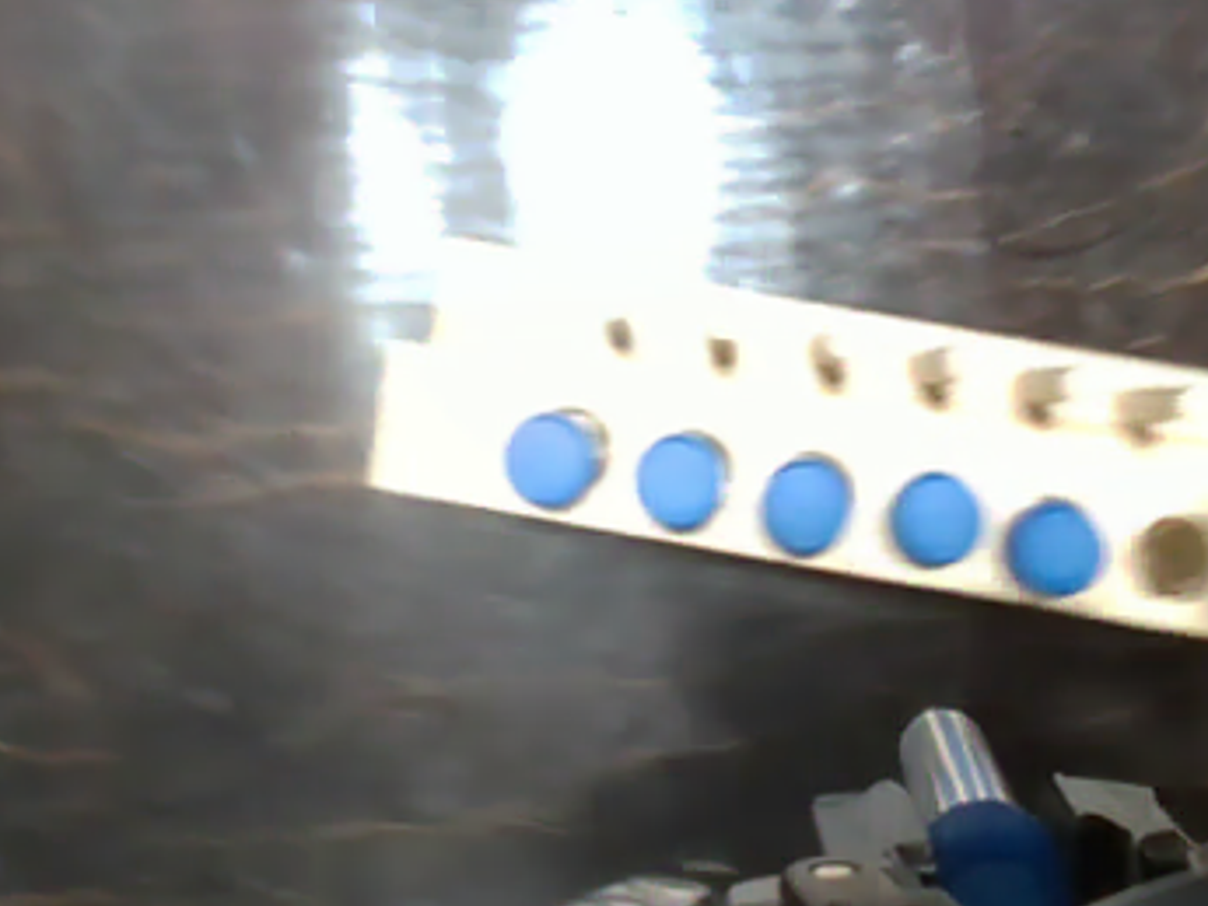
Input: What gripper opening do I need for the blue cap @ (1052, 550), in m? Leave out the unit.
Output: 0.021
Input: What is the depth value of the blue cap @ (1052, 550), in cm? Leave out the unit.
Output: 35.2
